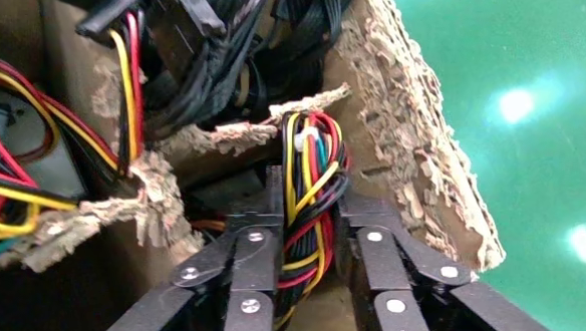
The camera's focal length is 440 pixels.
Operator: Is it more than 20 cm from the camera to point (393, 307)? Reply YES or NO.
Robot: NO.
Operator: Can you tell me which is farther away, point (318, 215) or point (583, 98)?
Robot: Point (583, 98).
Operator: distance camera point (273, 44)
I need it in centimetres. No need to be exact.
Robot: Approximately 19 cm.
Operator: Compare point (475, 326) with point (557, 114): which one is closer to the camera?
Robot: Point (475, 326).
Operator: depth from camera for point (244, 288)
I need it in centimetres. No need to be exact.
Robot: Approximately 9 cm.
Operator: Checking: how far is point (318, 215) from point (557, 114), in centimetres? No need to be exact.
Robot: Approximately 35 cm.
